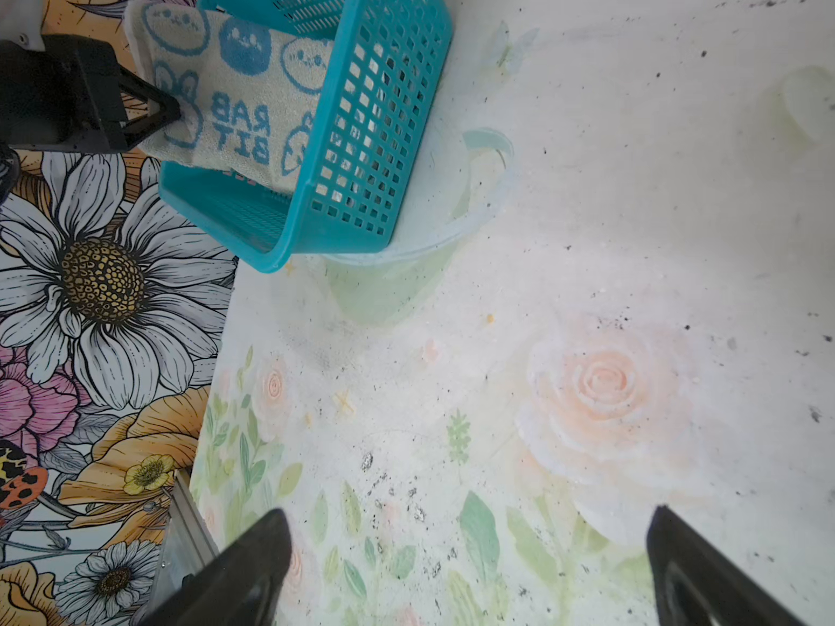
To back off from the teal basket near (386, 21), should the gripper slide right or left?
=> Right.
Which vertical direction in image space decreases the gripper's distance from the teal basket near (386, 21)?
=> Up.
Compared with the teal basket near (386, 21), which side is the towel near (242, 75) on in the image, left or right?
=> Left.
